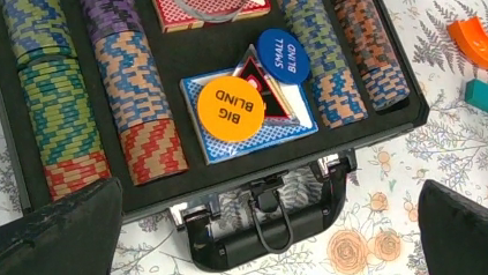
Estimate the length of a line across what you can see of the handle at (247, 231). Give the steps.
True size ~ 13.6 cm
Edges: (190, 254), (345, 192)
Size in pixels = sqrt((345 - 190)**2 + (254 - 192)**2) = 167 px
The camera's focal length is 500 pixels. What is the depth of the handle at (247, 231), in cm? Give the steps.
Distance from the camera = focal length * true size / size in pixels = 500 * 13.6 / 167 = 40.7 cm
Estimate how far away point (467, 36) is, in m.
0.540
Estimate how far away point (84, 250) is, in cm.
12.0
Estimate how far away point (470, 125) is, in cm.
52.3
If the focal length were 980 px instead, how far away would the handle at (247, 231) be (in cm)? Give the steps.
Distance from the camera = focal length * true size / size in pixels = 980 * 13.6 / 167 = 79.8 cm
